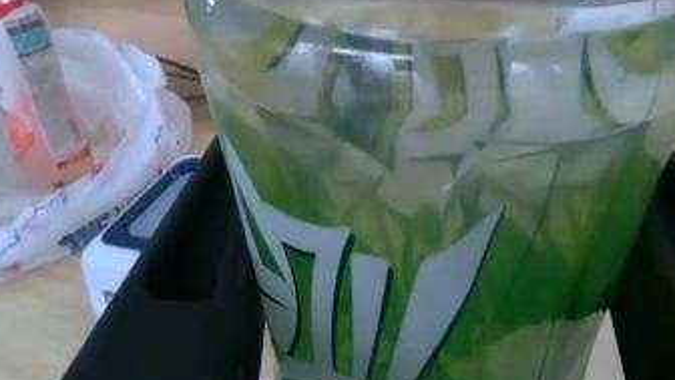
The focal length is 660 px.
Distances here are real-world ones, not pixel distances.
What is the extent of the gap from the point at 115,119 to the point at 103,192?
14.7 cm

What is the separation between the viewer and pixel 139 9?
0.837 m

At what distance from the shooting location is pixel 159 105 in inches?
23.27

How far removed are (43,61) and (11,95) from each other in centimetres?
3.9

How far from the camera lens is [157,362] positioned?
7.5 cm

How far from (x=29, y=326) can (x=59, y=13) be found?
0.585 metres

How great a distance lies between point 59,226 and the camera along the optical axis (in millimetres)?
502

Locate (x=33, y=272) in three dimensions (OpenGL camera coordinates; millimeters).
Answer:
(-222, -59, -510)

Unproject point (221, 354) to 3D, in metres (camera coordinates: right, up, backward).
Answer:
(-0.013, -0.019, -0.079)

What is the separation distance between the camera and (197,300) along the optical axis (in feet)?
0.291

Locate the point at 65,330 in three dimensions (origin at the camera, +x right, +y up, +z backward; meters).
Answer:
(-0.172, -0.089, -0.446)

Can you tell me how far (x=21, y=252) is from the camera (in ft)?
1.620

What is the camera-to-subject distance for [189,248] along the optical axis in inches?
3.66

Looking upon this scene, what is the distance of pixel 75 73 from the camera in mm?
627

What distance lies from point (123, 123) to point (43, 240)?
17.7 centimetres

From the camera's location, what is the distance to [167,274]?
89 mm
